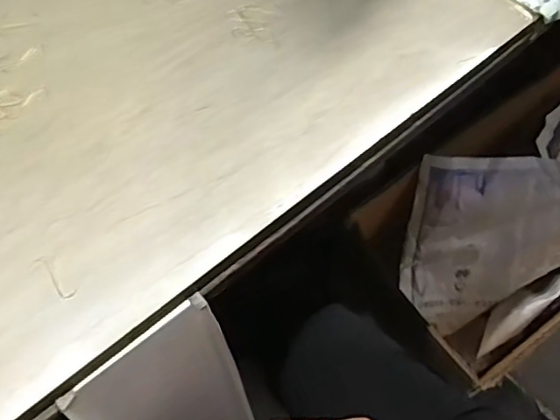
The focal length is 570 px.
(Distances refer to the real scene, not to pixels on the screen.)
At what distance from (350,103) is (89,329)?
28.6 cm

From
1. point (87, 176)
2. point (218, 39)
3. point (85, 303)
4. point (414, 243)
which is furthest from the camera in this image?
point (414, 243)

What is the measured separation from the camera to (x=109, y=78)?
20.61 inches

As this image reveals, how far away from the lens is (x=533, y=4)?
22.71 inches

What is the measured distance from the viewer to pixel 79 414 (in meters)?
0.411

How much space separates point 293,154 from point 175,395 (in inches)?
8.35

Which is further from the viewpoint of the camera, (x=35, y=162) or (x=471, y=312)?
(x=471, y=312)

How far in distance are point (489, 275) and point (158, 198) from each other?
67.5 cm

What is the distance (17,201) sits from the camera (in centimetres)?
46.9

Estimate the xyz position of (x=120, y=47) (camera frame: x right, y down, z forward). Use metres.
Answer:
(-0.149, -0.153, 0.542)

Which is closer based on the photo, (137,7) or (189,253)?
(189,253)

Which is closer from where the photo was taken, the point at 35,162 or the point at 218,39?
the point at 35,162

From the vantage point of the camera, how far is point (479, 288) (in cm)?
96.2

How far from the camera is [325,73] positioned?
0.540m

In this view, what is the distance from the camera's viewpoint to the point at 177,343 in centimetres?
43.8

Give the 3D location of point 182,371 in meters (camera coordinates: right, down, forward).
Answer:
(-0.072, 0.121, 0.442)

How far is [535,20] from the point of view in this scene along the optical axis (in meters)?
0.564

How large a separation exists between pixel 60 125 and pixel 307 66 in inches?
8.91

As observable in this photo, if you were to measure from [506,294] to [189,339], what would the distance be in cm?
69.6

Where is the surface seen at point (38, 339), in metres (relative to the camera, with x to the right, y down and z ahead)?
(-0.168, 0.091, 0.418)

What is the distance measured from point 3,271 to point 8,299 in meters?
0.023

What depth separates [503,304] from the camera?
0.971 meters

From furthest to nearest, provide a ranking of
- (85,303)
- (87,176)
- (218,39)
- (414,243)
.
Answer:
(414,243) > (218,39) > (87,176) > (85,303)
